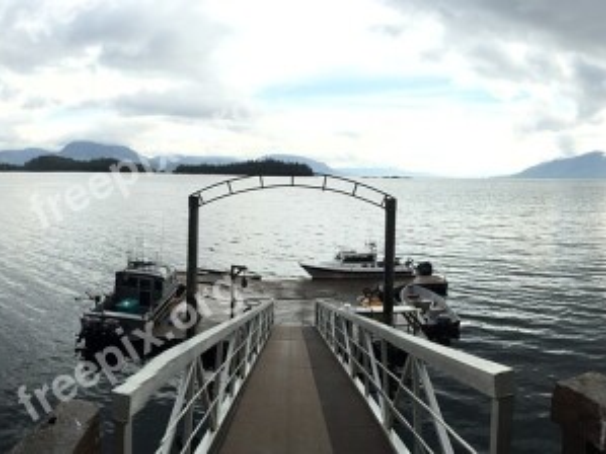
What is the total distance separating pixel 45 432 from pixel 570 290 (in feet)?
135

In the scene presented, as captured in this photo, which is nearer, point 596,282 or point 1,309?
point 1,309

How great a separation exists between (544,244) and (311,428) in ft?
213

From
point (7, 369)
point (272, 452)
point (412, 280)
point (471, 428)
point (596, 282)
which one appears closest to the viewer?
point (272, 452)

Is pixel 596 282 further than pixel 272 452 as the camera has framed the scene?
Yes

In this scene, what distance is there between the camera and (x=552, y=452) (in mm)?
18202

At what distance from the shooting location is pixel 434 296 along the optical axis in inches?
1246

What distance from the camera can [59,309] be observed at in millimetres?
33697

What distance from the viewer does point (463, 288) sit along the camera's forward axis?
1686 inches

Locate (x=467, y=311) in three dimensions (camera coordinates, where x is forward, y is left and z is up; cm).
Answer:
(3605, -693, -365)

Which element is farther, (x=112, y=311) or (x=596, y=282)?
(x=596, y=282)

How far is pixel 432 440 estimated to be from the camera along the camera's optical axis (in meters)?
18.6

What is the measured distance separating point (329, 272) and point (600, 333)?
14028 millimetres

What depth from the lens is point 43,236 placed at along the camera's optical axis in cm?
6658

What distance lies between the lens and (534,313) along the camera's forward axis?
35727 millimetres

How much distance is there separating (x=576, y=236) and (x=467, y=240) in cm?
1266

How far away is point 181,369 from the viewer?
531 cm

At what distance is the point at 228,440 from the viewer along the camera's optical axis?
286 inches

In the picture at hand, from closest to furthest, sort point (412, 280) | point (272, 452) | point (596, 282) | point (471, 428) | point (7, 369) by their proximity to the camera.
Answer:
point (272, 452) < point (471, 428) < point (7, 369) < point (412, 280) < point (596, 282)

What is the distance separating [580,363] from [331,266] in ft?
56.3

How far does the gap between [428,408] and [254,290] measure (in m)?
29.5

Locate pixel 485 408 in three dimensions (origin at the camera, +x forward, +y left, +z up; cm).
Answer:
(2096, -447, -456)

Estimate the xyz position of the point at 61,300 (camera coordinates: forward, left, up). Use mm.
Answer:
(35732, 11215, -3427)
